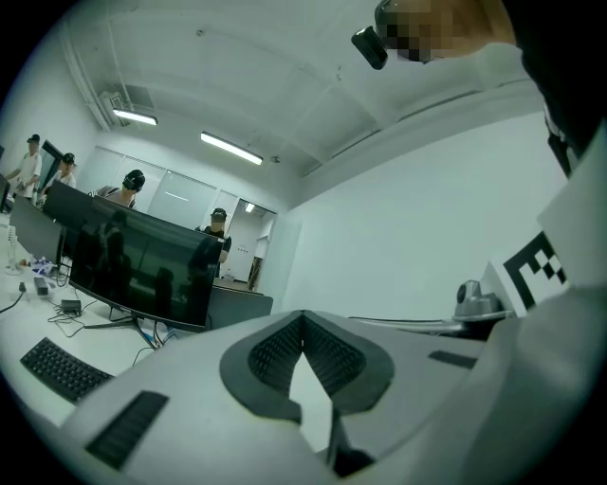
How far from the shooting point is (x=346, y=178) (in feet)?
7.053

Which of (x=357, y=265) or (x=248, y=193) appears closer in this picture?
(x=357, y=265)

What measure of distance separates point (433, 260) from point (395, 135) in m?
1.824

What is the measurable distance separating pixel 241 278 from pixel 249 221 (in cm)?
132.4

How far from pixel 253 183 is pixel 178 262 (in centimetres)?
291.5

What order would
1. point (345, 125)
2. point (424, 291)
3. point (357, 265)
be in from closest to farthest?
1. point (424, 291)
2. point (357, 265)
3. point (345, 125)

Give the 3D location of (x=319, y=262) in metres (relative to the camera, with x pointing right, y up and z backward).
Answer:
(0.194, -0.269, -1.795)

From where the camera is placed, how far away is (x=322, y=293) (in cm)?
157.0

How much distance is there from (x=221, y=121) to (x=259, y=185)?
1.589 meters

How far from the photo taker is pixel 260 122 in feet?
6.540

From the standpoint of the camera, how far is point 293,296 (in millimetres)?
2047

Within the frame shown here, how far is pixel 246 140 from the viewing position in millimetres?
2622

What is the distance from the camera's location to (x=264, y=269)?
296.9 centimetres

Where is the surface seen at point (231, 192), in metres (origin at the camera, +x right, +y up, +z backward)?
(-1.466, 1.002, -2.651)

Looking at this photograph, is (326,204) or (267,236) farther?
(267,236)

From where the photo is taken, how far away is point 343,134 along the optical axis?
2.125m

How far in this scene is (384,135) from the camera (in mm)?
1648

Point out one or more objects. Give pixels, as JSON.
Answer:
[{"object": "keyboard", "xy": [62, 368]}]
